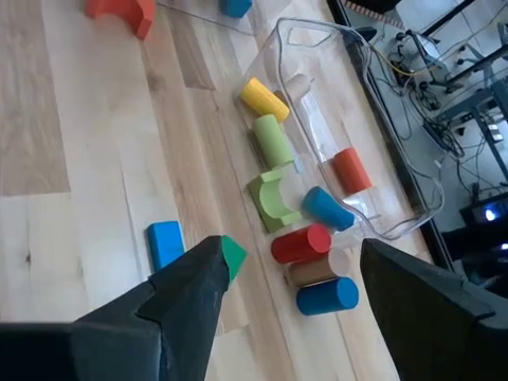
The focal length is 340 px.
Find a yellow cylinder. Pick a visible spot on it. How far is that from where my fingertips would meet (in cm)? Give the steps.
Where the fingertips would meet: at (297, 251), depth ≈ 10.9 cm
Yellow cylinder: at (265, 97), depth ≈ 40.6 cm
Ahead = object depth - fingertip depth = 40.6 - 10.9 = 29.7 cm
Right of the fingertips ≈ -1.0 cm
Down from the fingertips ≈ -13.2 cm
Distance = √(ahead² + right² + down²) = √(29.7² + (-1.0)² + (-13.2)²) = 32.5 cm
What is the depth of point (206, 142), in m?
0.37
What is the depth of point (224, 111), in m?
0.40
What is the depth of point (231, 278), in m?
0.31
